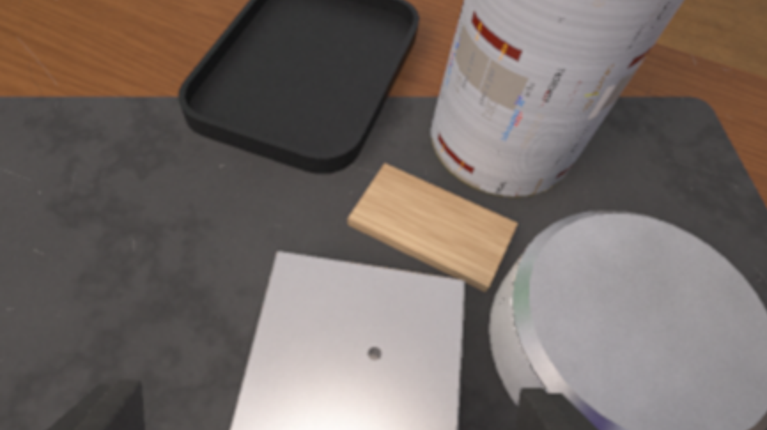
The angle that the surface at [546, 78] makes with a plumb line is 0 deg.
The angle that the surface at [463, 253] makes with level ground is 0 deg.
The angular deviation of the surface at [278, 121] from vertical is 90 deg.
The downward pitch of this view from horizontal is 57 deg.
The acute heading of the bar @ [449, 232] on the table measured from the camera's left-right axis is 27 deg.
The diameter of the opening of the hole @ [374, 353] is 0.5 centimetres.
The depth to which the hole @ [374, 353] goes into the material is 0.9 centimetres.
